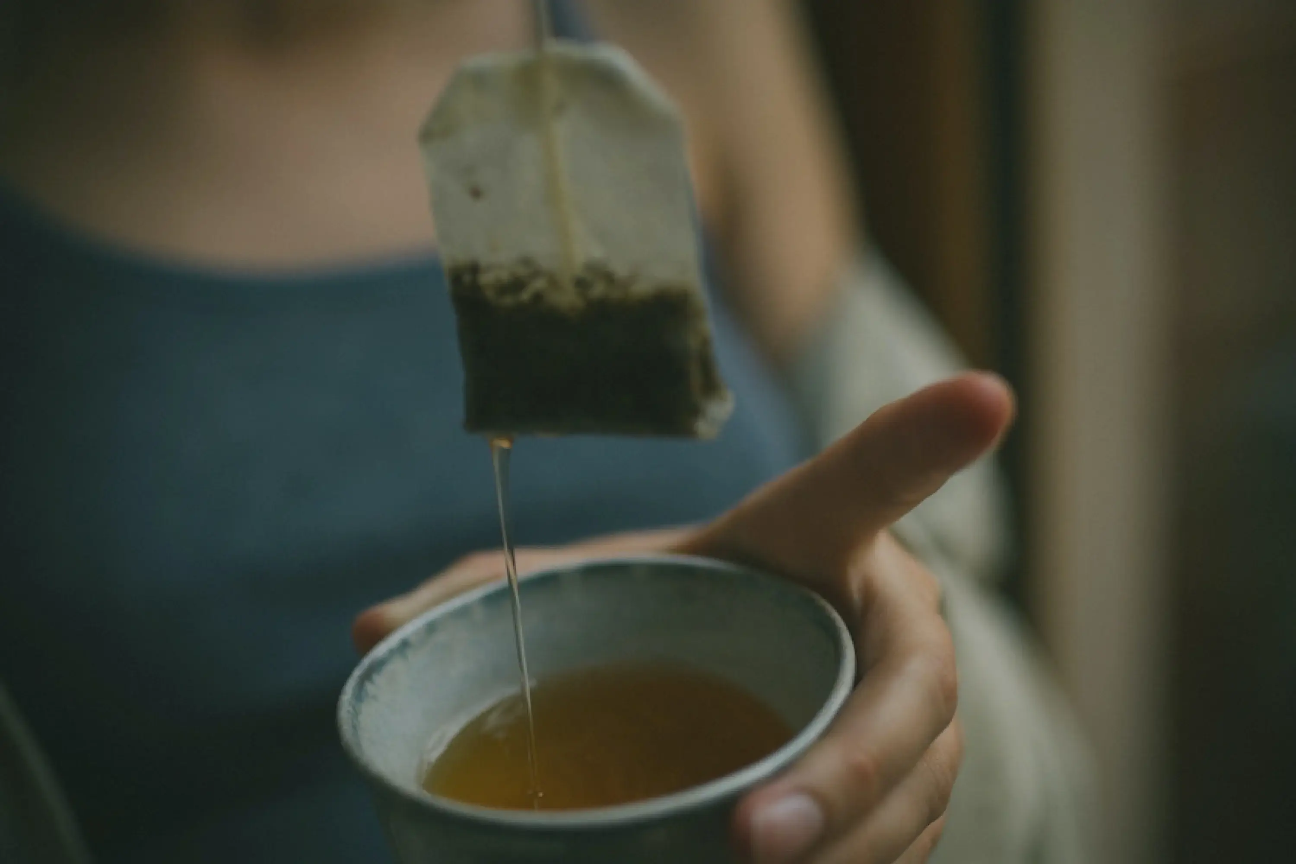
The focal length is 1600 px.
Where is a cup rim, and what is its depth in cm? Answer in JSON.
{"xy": [617, 810], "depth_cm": 24.7}
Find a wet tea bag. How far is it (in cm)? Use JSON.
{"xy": [572, 249], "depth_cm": 25.6}
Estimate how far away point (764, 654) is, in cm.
30.9
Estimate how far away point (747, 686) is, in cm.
31.5
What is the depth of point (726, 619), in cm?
31.5
